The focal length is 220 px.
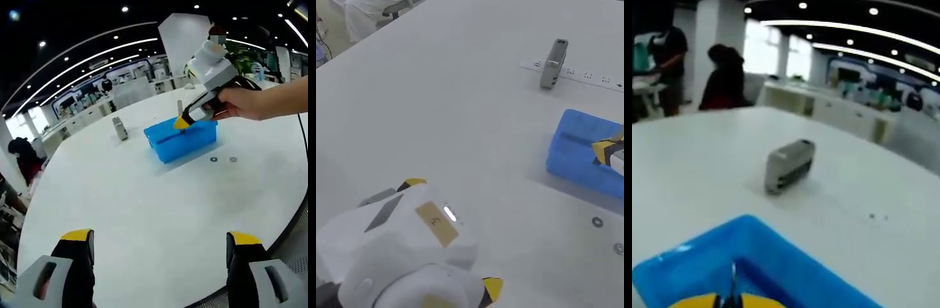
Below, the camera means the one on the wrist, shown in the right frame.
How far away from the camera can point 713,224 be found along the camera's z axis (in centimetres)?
24.7

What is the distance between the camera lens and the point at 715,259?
6.85 inches

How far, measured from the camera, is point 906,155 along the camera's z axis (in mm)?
1225

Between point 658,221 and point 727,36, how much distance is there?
3759 millimetres

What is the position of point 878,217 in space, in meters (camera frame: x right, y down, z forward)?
(0.165, 0.100, 0.346)

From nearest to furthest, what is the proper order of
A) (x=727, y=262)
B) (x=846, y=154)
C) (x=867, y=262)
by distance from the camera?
(x=727, y=262)
(x=867, y=262)
(x=846, y=154)

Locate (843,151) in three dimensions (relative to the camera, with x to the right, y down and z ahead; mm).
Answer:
(174, -10, 641)

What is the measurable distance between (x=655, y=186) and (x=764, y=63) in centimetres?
529.7

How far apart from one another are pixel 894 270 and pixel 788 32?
237.36 inches

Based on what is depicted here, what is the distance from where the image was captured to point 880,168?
58.6 centimetres

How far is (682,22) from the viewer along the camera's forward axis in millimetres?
3463

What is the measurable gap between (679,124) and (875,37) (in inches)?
202.33

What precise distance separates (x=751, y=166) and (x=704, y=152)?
11.0 cm

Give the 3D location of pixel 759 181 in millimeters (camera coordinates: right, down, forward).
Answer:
(-45, 47, 375)

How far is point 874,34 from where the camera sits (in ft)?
13.627

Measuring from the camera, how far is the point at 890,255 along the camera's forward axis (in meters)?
0.262

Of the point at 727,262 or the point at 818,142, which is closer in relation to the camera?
the point at 727,262

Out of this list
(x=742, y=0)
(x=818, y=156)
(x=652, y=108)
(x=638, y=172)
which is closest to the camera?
(x=638, y=172)

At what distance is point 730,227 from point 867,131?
7.554 feet

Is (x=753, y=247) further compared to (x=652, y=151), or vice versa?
(x=652, y=151)

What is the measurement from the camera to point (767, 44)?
4939 millimetres

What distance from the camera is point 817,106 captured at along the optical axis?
253.5cm

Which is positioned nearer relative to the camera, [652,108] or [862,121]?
[652,108]
